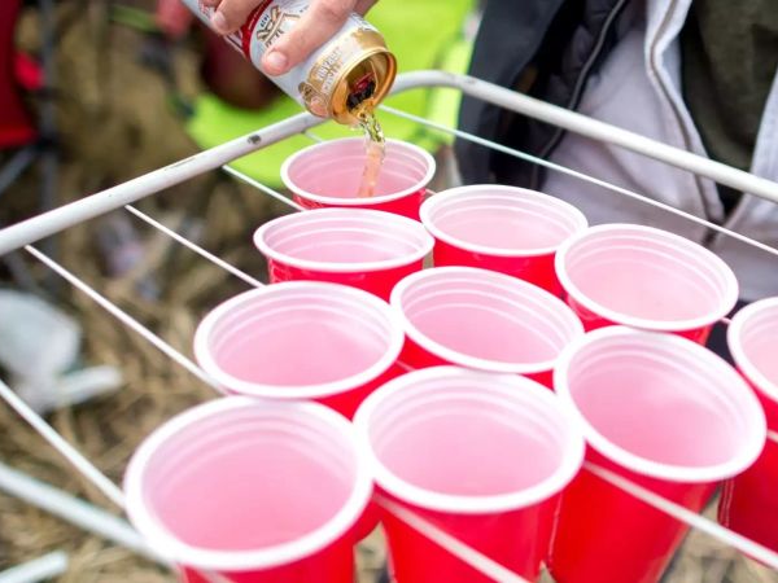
measured depth of the gold can top seen at (362,77) - 56.3 centimeters
the white cup rim seen at (258,555) camera range - 39.7 centimeters
pixel (82,9)/the white plastic litter seen at (36,349) closer to camera - the white plastic litter seen at (36,349)
pixel (339,17) distance from viewpoint - 53.4 centimeters
